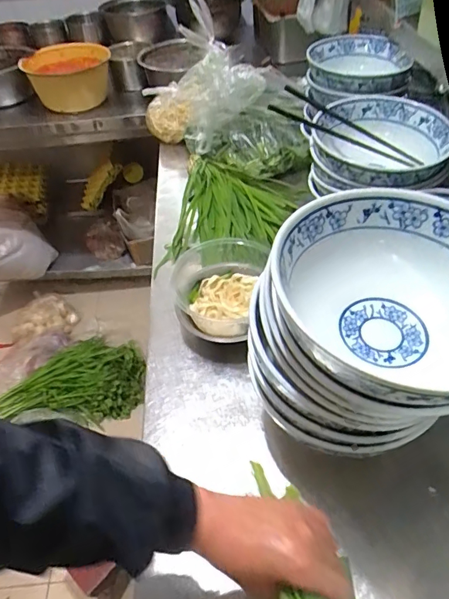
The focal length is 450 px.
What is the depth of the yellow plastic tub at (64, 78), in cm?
136.2
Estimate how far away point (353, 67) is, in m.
0.744
